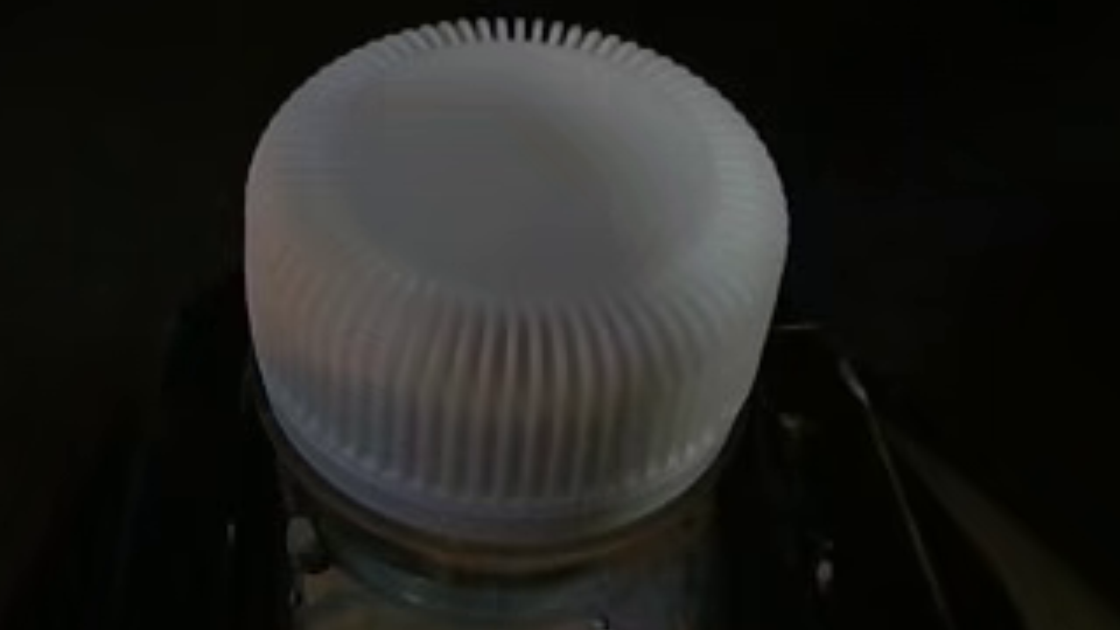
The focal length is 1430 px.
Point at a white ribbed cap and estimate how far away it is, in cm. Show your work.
Position in the image: (519, 229)
Edge pixels: (246, 285), (775, 285)
Size in the image = 775 − 246 = 529 px
Actual size ≈ 2.7 cm
Depth = focal length × actual size / size in the image = 1430 × 2.7 / 529 = 7.3 cm
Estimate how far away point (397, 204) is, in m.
0.071
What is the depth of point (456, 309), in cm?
6.6
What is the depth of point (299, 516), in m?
0.076
